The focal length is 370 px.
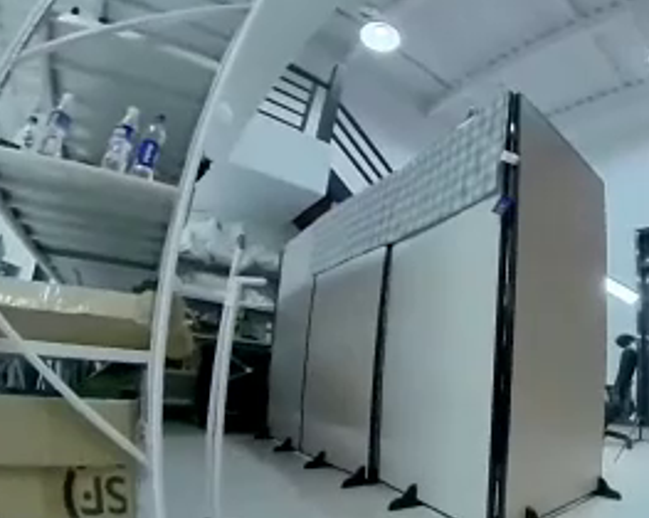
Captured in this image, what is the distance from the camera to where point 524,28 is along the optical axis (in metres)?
4.929

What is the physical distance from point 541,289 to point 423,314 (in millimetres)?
550

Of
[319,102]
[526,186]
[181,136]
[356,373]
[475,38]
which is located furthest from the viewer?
[475,38]

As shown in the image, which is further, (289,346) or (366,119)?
(366,119)

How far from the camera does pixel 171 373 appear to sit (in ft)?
13.138

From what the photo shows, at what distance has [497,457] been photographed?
3.337 ft

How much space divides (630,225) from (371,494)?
5.673 m

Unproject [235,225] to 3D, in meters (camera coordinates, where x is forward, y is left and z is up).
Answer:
(4.530, 0.986, 0.377)

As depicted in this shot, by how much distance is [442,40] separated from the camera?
18.485 ft

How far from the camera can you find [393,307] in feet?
6.180

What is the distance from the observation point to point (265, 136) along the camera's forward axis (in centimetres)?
398.4

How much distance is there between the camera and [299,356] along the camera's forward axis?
284.0 centimetres

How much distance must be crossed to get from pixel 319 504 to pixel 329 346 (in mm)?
1102

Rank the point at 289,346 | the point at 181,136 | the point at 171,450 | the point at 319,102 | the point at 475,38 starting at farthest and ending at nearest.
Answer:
the point at 475,38 > the point at 319,102 > the point at 289,346 > the point at 171,450 > the point at 181,136

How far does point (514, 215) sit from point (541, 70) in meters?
5.758

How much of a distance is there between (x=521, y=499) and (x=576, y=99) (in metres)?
7.075

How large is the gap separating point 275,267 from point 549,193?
3.566 metres

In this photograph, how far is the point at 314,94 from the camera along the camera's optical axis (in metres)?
4.527

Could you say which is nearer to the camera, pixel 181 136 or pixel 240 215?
pixel 181 136

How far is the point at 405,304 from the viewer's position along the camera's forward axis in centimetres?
177.5

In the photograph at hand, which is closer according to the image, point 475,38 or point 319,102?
point 319,102

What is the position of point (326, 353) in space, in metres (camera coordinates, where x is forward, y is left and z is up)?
(2.438, 0.002, -0.602)

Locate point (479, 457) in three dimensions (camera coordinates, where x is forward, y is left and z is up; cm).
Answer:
(107.3, -49.4, -67.8)
